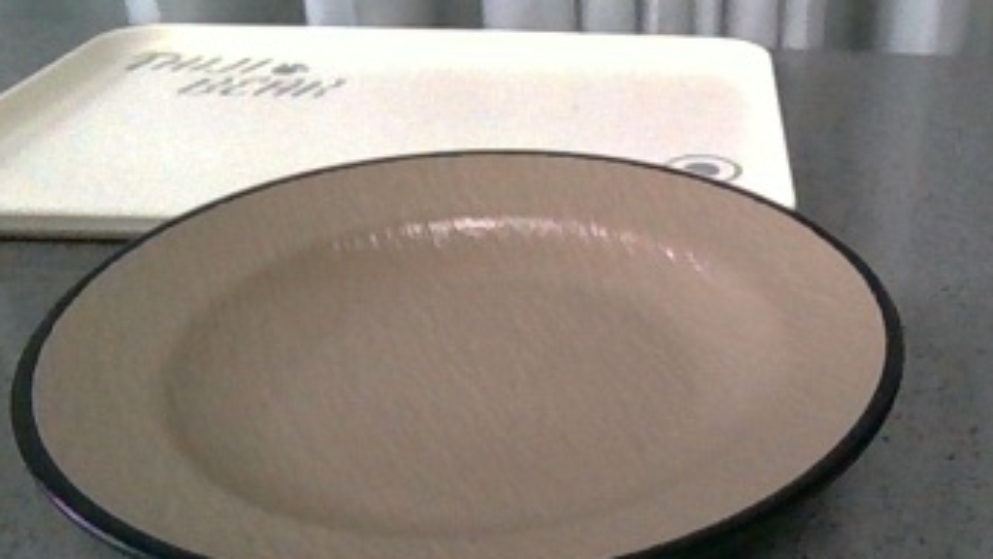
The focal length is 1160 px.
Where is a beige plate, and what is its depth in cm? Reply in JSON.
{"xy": [435, 374], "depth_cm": 33.1}
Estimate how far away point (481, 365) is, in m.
0.334
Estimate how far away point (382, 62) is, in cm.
64.9
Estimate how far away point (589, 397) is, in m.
0.319
